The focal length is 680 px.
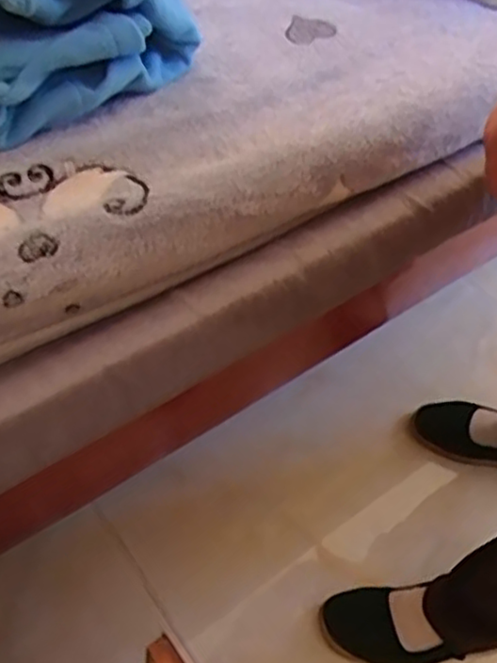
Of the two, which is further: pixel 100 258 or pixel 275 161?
pixel 275 161

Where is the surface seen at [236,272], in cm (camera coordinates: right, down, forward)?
(-1.0, -4.8, 55.3)

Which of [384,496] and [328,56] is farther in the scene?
[384,496]

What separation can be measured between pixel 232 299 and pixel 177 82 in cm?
21.3

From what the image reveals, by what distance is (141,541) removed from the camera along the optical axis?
0.886 meters

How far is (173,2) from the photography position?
56.2cm

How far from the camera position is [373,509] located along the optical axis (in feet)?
3.237

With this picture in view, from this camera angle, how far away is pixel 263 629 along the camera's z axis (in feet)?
2.823

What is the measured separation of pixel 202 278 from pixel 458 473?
66.7 cm

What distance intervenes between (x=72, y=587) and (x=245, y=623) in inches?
8.85

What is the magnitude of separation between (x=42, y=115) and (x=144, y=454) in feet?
1.082

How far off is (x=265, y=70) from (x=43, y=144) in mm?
232

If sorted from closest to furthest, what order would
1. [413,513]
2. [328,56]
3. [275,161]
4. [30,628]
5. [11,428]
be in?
[11,428], [275,161], [328,56], [30,628], [413,513]

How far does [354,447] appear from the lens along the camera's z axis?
1043 millimetres

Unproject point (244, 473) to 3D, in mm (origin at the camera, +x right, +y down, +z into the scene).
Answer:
(-7, 205, 974)

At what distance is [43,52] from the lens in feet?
1.631

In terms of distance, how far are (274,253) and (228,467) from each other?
47.7 centimetres

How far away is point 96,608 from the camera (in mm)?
862

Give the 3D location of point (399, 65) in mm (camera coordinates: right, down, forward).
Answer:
(145, -256, 663)

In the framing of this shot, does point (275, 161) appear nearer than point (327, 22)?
Yes

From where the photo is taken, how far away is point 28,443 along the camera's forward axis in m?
0.469

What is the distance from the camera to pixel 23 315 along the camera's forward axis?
448 mm

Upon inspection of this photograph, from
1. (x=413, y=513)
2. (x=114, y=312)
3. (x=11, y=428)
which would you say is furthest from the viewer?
(x=413, y=513)
